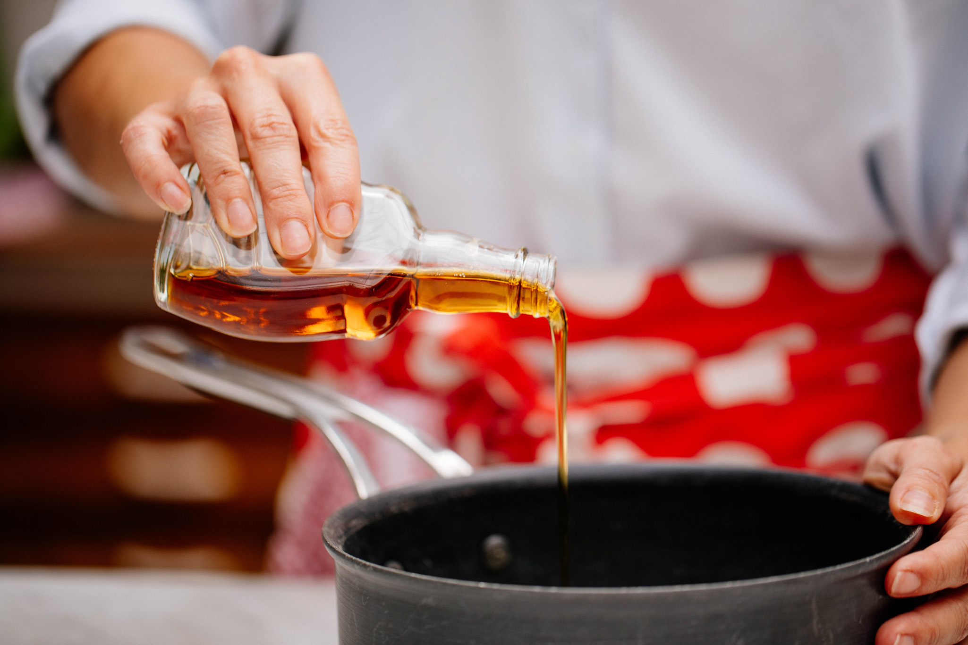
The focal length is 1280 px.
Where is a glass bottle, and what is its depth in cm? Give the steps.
Position in the image: (337, 274)
Edges: (157, 268), (552, 277)
Size in pixels = sqrt((552 - 157)**2 + (277 - 268)**2) = 395 px
True size ~ 14.6 cm
Depth = focal length * true size / size in pixels = 1280 * 14.6 / 395 = 47.3 cm
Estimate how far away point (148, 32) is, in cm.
67.7
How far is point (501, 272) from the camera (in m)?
0.464
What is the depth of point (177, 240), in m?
0.471
